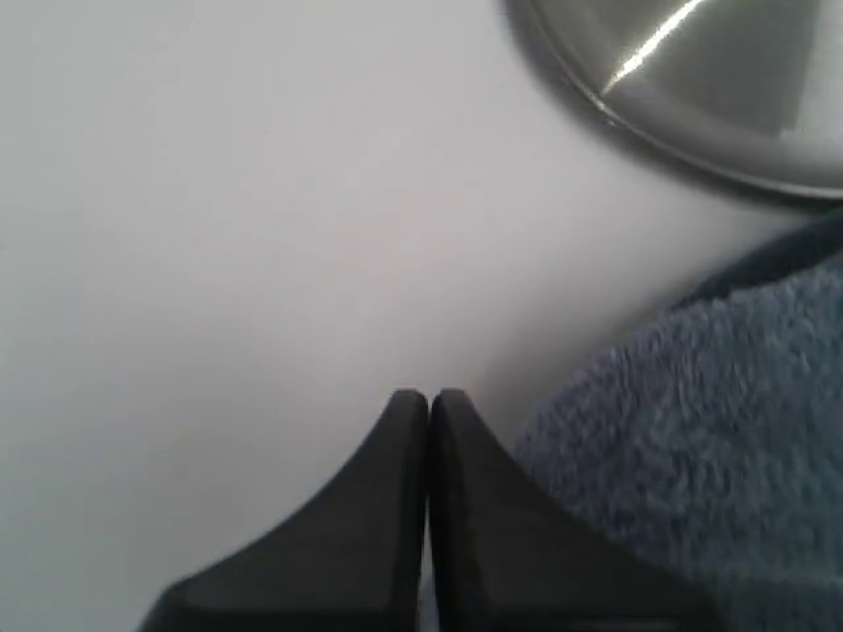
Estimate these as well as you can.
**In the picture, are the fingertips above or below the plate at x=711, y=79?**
below

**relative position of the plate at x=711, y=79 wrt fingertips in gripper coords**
right: 4.4 inches, up: 2.4 inches, forward: 6.3 inches

